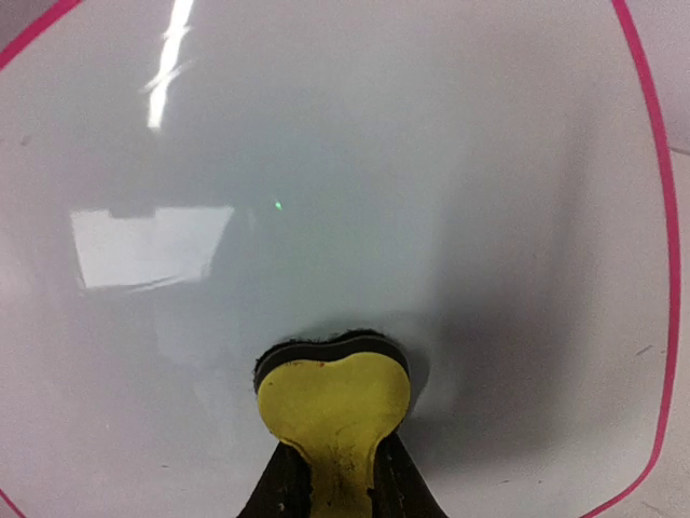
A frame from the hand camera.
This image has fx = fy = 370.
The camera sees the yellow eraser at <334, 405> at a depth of 8 centimetres.
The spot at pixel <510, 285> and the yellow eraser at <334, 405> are 6 centimetres apart.
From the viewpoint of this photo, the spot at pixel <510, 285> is 9 centimetres away.
